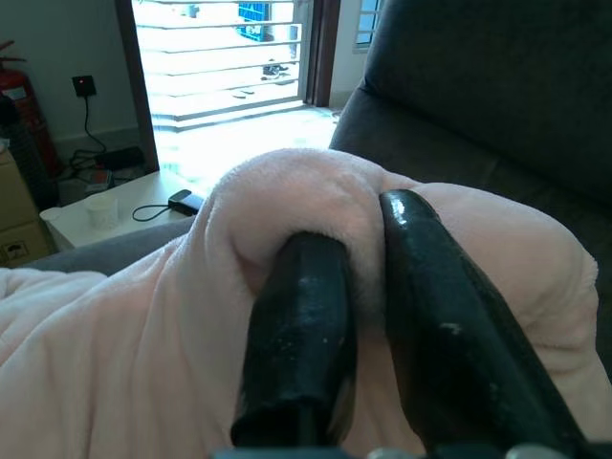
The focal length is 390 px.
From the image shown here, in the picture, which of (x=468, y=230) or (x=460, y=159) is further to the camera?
(x=460, y=159)

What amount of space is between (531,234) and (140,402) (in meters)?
0.121

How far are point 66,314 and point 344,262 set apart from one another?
0.119 meters

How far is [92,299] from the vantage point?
0.459 feet

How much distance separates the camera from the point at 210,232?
0.083m

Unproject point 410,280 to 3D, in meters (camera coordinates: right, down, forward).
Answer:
(0.017, 0.009, 0.063)

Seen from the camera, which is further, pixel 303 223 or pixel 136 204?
pixel 136 204

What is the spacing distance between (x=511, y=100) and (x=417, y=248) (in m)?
0.425

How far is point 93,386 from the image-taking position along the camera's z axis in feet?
0.410

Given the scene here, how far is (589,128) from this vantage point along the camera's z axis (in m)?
0.369

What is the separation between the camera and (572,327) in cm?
9.8

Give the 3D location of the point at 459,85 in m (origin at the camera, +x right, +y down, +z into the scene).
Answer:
(0.180, -0.162, 0.457)

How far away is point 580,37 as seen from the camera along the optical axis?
363 mm

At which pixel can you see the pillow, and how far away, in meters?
[306, 201], 0.076 meters

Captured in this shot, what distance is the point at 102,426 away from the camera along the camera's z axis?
0.119 m

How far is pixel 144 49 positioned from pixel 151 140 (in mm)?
225

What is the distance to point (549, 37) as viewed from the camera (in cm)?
38.1

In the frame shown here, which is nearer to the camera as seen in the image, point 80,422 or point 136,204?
point 80,422
